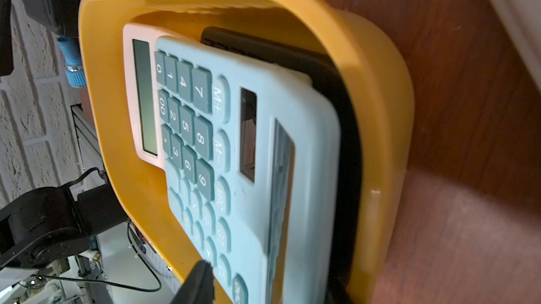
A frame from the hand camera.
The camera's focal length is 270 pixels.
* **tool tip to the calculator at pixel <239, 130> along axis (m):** 0.026
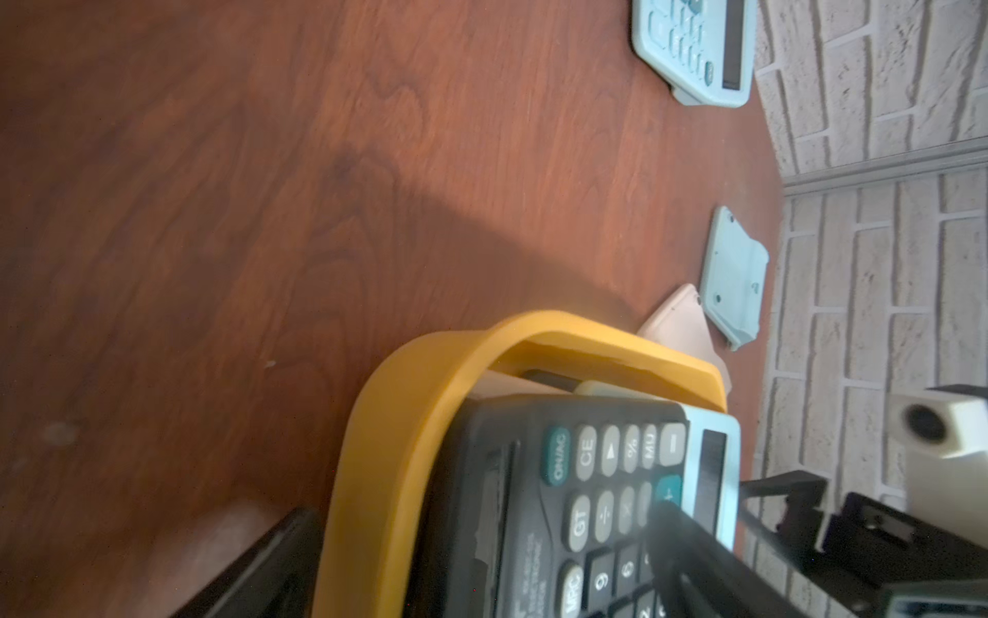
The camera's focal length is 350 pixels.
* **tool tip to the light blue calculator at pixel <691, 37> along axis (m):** 0.272
